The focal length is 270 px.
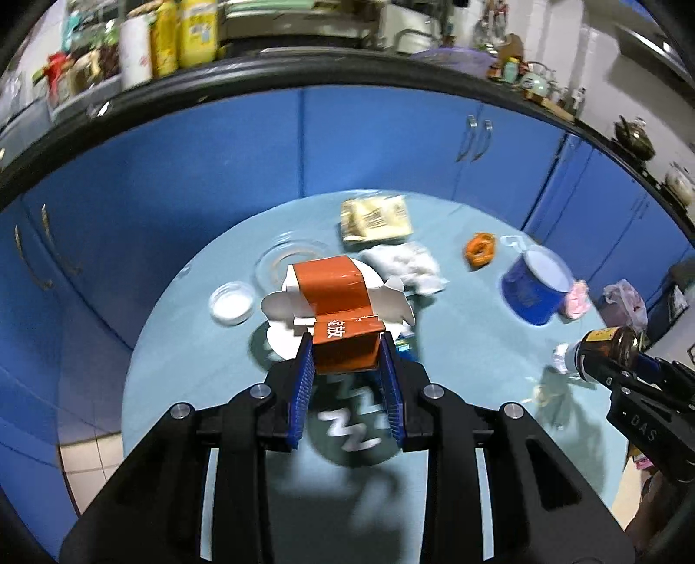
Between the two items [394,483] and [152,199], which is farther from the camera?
[152,199]

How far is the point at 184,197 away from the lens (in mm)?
266

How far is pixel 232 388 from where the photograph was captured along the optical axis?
0.177 metres

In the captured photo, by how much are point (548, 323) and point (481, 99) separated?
43.1 centimetres

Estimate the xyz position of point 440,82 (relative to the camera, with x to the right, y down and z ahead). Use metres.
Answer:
(0.149, -0.313, 0.322)

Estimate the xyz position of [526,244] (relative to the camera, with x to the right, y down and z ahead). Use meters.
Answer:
(0.270, -0.052, 0.335)

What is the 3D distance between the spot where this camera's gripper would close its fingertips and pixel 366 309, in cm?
2.3

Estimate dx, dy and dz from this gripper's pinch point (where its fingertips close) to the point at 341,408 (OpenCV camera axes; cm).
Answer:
(-0.4, 5.8, 4.7)

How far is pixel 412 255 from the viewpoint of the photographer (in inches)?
9.77

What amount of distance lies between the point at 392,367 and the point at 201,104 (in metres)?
0.293

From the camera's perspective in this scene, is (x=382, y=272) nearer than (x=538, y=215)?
Yes

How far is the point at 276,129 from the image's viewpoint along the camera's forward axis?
27.3 centimetres

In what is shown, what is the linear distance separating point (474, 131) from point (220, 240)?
511 millimetres

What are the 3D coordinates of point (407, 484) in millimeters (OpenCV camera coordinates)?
(41, 140, 140)

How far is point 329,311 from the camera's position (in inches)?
5.01

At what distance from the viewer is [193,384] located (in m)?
0.175

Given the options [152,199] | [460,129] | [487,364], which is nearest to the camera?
[487,364]

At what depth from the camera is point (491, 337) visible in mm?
224

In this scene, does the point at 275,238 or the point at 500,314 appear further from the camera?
the point at 275,238

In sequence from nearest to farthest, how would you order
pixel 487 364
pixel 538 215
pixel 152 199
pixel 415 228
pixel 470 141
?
pixel 487 364 → pixel 152 199 → pixel 415 228 → pixel 470 141 → pixel 538 215

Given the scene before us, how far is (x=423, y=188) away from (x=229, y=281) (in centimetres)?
41.1

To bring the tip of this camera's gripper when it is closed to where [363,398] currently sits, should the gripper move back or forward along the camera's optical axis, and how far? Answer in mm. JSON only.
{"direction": "forward", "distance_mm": 52}

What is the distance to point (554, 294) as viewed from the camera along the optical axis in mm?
207

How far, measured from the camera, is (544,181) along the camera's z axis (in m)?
0.872

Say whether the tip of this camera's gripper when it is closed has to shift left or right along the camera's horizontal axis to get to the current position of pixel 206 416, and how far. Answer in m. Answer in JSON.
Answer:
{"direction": "left", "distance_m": 0.043}

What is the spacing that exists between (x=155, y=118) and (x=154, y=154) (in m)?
0.041

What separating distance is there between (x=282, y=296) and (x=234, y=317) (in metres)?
0.108
